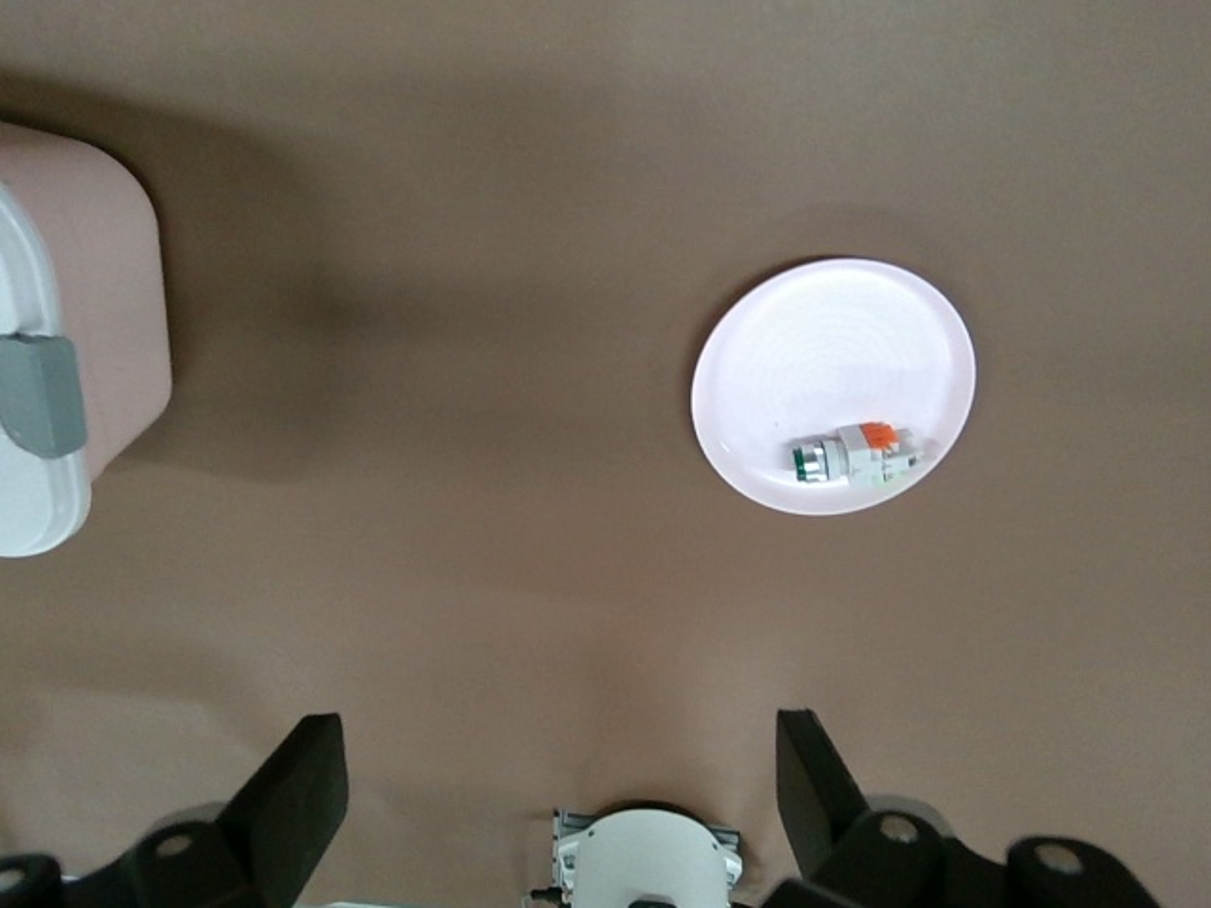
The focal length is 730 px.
is the plate @ (x=842, y=341) thinner than 10 cm across
no

Guess how far the plate @ (x=842, y=341) is from the lens. Give it in cm.
48.4 cm

